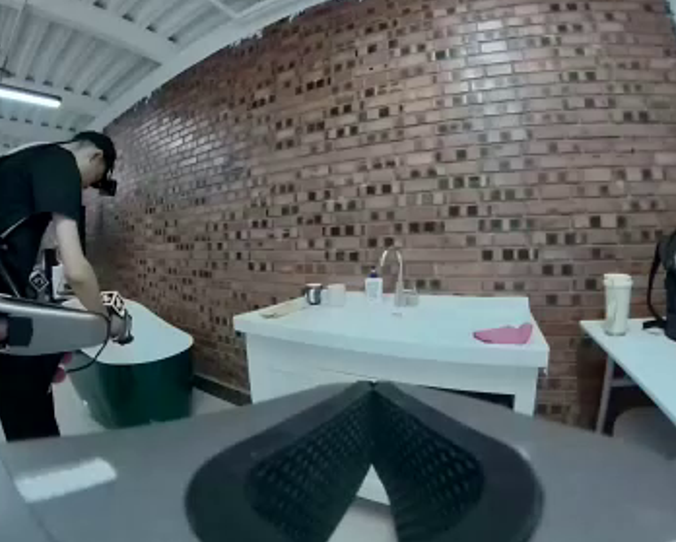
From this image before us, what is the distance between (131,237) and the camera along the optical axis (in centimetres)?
232.7

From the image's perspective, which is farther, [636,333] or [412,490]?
[636,333]

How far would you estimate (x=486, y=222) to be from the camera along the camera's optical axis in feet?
3.513

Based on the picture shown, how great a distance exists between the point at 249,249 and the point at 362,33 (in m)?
1.315

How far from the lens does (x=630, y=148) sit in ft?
2.471

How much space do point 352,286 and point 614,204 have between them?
3.876 ft

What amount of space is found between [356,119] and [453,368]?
1144 mm

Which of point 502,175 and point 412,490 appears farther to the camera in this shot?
point 502,175

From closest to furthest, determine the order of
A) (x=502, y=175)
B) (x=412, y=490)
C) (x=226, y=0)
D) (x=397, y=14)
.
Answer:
(x=412, y=490) → (x=502, y=175) → (x=397, y=14) → (x=226, y=0)

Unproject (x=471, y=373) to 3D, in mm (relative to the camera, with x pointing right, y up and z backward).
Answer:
(343, -280, -716)

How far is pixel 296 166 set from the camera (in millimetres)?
1458

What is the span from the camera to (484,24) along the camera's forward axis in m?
0.941

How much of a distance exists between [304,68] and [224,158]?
28.38 inches

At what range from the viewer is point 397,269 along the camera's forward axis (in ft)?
4.176

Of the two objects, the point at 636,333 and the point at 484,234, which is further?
the point at 484,234

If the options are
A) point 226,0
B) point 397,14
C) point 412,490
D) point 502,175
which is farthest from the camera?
point 226,0

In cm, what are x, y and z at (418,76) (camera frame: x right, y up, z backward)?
(34.7, 87.4, -111.7)

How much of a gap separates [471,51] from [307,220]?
1113 millimetres

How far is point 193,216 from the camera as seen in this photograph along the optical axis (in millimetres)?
1879

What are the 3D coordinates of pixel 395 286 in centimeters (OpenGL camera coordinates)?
(25.2, -7.2, -128.8)

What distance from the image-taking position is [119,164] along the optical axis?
2.395 metres

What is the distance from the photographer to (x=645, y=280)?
791 mm

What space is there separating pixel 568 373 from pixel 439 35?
63.31 inches
